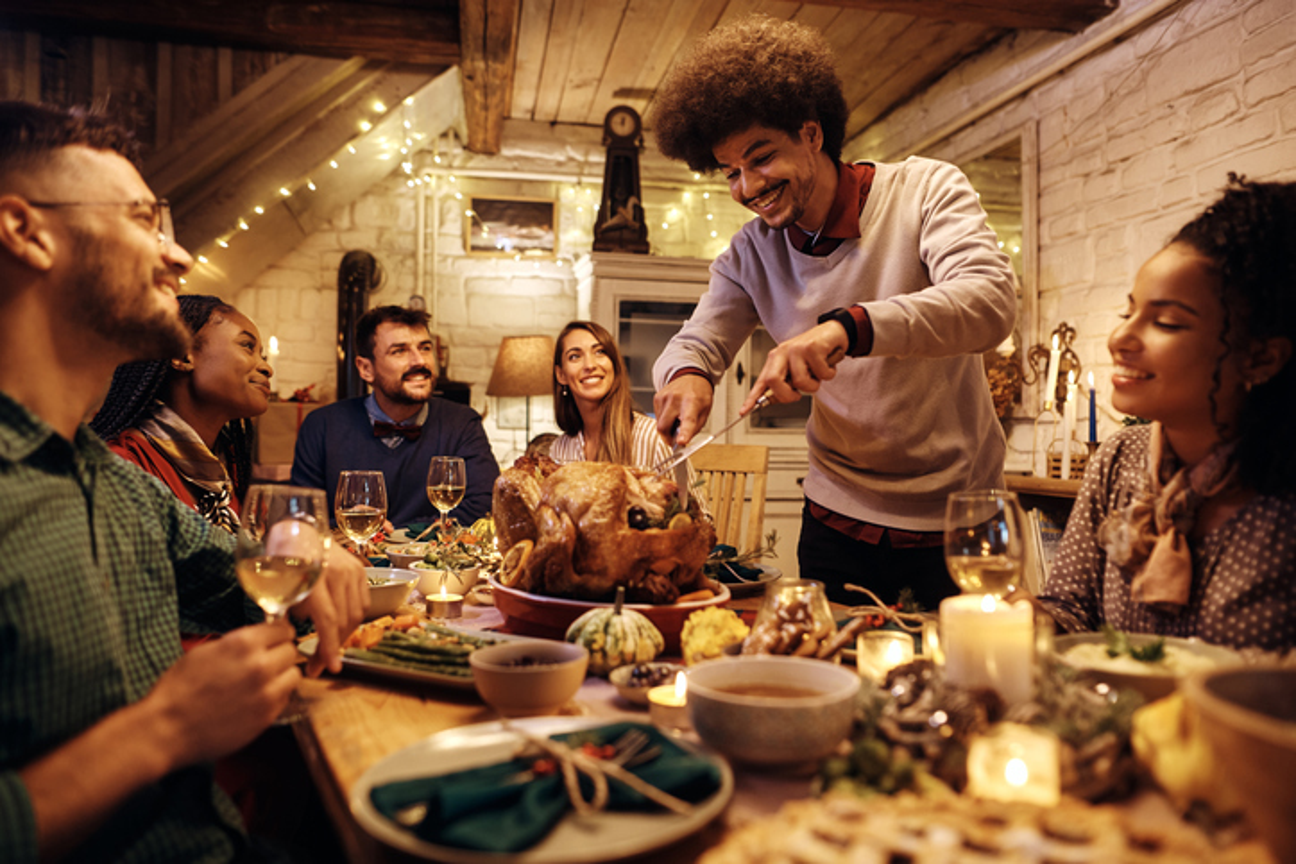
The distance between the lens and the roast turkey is 128 cm.
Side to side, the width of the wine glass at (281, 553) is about 9 cm.
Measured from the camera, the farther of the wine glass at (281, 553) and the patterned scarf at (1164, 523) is the patterned scarf.
